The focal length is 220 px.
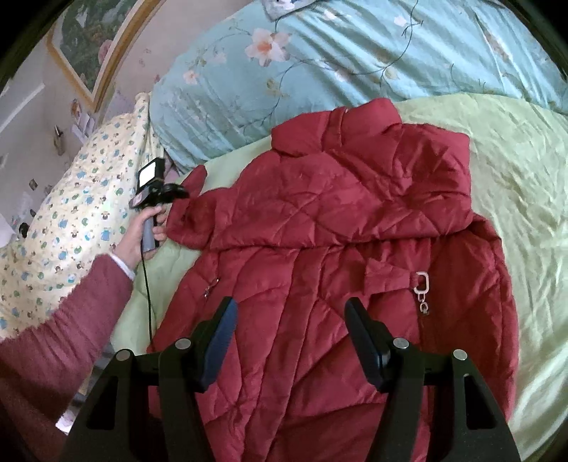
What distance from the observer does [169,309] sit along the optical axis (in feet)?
1.096

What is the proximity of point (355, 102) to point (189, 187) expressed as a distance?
0.470 m

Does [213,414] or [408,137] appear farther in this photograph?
[408,137]

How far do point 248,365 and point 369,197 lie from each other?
258mm

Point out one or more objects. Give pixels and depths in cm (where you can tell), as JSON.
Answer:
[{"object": "red quilted jacket", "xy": [355, 213], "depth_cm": 25.3}, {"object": "floral duvet", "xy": [320, 71], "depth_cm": 36.5}, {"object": "green bedsheet", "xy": [515, 185]}]

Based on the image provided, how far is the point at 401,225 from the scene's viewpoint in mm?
215

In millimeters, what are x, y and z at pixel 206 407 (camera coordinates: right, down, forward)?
(-104, 214, 205)

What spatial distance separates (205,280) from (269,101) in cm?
43.2

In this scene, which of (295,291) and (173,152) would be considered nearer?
(295,291)

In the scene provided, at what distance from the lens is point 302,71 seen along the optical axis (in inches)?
14.78

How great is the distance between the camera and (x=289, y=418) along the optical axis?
0.540 feet

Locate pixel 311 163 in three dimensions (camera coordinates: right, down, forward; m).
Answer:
(0.035, -0.114, 0.314)

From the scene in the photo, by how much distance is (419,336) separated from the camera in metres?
0.156

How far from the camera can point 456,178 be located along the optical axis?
7.85 inches

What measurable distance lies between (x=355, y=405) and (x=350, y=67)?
1.785 ft

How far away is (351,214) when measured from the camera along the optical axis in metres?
0.254

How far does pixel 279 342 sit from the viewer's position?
0.223 m

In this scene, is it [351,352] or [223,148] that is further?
[223,148]
